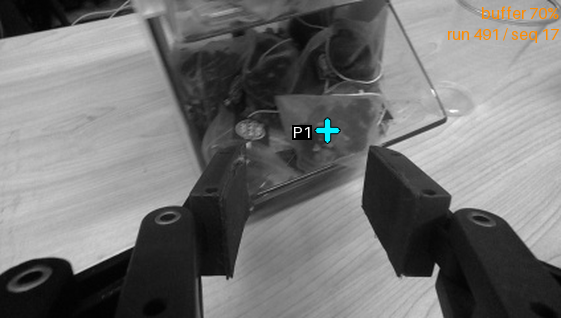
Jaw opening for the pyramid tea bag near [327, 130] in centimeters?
about 3.5 centimeters
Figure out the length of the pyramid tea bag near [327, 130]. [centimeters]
about 5.2 centimeters
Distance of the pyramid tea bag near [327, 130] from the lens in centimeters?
about 14.6 centimeters
